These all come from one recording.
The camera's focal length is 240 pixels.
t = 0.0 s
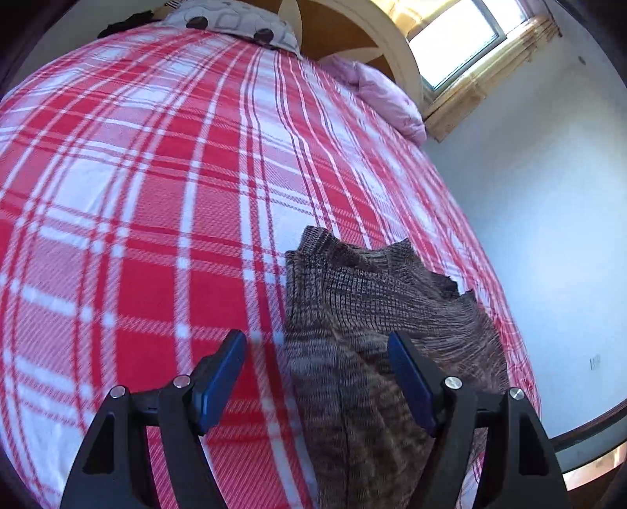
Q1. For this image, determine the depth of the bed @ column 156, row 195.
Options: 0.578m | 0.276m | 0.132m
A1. 0.132m

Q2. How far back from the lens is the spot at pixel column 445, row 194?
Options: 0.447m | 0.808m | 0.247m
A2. 0.808m

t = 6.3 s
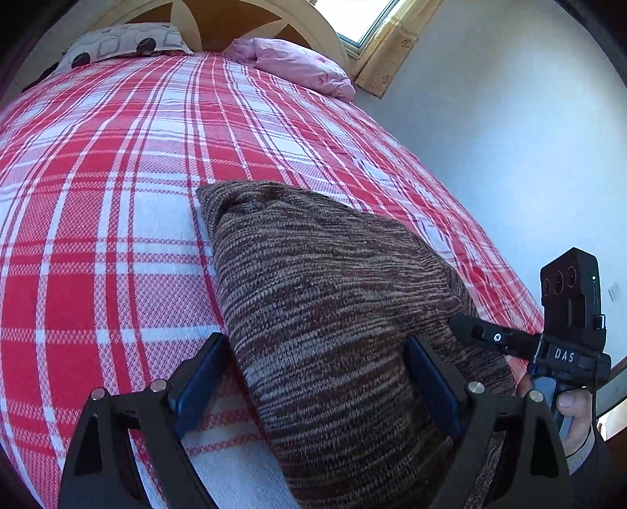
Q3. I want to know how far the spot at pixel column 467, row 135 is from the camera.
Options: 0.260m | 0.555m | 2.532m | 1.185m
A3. 1.185m

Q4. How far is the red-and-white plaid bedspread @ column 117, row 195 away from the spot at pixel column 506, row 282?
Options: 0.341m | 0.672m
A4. 0.672m

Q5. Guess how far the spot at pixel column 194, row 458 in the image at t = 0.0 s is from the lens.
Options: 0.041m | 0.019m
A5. 0.041m

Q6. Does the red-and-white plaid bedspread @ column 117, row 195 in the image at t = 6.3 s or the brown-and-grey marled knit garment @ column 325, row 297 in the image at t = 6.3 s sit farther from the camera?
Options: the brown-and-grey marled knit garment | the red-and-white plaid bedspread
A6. the red-and-white plaid bedspread

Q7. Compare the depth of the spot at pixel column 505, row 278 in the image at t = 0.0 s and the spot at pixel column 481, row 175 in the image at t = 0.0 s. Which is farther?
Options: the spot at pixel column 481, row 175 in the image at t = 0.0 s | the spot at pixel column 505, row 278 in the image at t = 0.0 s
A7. the spot at pixel column 481, row 175 in the image at t = 0.0 s

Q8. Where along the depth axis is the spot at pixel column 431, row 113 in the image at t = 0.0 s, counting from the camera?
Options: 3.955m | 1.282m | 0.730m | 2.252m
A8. 1.282m

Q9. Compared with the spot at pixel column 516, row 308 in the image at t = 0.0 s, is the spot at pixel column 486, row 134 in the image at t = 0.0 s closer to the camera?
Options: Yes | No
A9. No

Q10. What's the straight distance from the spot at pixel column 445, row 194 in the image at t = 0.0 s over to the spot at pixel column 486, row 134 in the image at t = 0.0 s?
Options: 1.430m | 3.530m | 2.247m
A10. 1.430m

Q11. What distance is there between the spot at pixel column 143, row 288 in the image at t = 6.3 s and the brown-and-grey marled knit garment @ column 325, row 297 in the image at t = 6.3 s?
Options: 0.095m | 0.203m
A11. 0.095m

